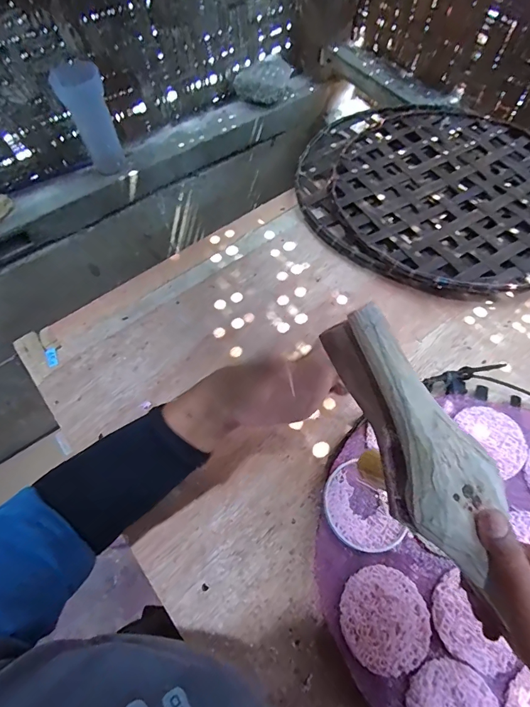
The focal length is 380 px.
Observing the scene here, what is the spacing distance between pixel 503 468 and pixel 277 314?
0.311 meters

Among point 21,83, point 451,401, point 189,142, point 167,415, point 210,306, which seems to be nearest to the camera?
point 167,415

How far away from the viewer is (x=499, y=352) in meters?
0.490

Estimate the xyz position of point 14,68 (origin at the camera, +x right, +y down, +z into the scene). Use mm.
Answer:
(-373, -423, 571)

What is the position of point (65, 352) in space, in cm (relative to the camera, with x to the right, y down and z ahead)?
(-25.1, -0.1, 48.5)

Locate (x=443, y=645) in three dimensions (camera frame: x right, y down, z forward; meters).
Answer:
(0.159, 0.260, 0.342)

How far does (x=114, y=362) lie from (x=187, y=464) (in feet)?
0.614

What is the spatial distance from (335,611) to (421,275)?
0.396 m

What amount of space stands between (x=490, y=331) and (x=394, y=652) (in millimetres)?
381

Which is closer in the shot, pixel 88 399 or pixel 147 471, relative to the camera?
pixel 147 471

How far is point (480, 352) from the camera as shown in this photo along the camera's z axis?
0.491 m

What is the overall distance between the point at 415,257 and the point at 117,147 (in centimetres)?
57.0

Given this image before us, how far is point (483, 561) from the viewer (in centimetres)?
24.8

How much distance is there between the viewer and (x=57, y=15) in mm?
557

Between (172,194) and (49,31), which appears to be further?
(172,194)

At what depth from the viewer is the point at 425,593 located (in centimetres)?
36.9

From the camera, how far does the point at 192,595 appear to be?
374 millimetres

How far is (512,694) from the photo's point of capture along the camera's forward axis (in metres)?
0.329

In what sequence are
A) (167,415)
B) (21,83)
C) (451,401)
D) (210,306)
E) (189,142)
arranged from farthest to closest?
(189,142) > (21,83) > (210,306) > (451,401) > (167,415)

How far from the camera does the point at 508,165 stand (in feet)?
1.956

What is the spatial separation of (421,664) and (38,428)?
1089mm

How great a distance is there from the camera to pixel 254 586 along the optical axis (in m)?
0.377

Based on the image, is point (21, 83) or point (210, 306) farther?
point (21, 83)
